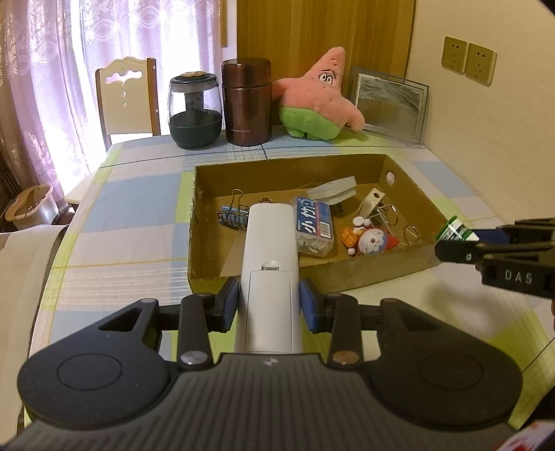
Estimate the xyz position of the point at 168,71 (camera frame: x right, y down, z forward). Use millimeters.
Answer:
(-570, -831, 1192)

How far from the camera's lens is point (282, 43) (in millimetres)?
527

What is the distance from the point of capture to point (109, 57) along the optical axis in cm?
101.0

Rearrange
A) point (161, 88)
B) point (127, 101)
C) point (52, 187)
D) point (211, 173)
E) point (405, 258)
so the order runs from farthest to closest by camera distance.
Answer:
point (52, 187), point (161, 88), point (127, 101), point (211, 173), point (405, 258)

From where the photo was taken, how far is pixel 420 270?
1.046 feet

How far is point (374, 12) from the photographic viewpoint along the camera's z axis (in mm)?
487

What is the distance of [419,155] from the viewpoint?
59.0 cm

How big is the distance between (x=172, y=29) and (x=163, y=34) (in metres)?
0.059

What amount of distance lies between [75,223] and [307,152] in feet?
1.623

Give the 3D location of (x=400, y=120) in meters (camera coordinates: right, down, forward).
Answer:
(0.357, -0.274, 0.610)

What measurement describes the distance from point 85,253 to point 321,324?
37.4cm

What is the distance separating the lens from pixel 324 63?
21.19 inches

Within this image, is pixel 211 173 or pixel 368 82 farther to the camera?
pixel 368 82

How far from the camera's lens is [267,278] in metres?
0.153

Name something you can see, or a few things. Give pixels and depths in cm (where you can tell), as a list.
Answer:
- cardboard box (302,166): 42.2 cm
- chair (126,97): 101.6 cm
- white remote control (270,264): 16.5 cm
- dark glass jar (195,111)
- checked tablecloth (131,215): 38.9 cm
- pink starfish plush (321,97): 52.2 cm

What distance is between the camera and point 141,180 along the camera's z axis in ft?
1.524

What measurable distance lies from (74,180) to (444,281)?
1.992 metres

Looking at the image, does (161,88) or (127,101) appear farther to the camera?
(161,88)
